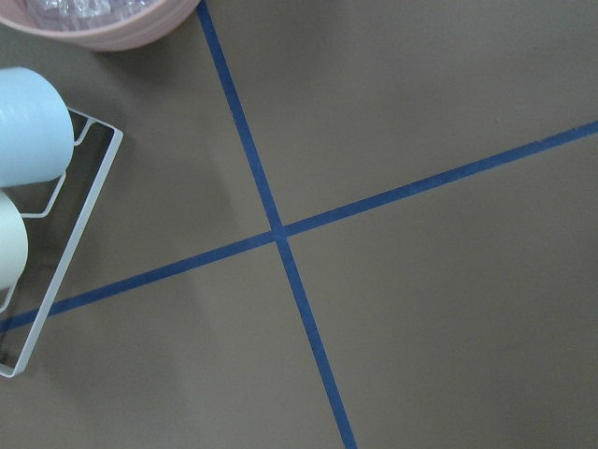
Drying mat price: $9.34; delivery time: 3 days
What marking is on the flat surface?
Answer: Crossing blue lines
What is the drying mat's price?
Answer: $9.34
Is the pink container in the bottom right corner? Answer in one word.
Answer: No
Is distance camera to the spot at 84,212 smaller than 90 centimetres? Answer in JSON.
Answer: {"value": true}
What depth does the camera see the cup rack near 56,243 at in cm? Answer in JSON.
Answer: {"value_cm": 37.3}
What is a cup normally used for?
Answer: A cup is normally used for holding drinks.
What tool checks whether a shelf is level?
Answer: A spirit level
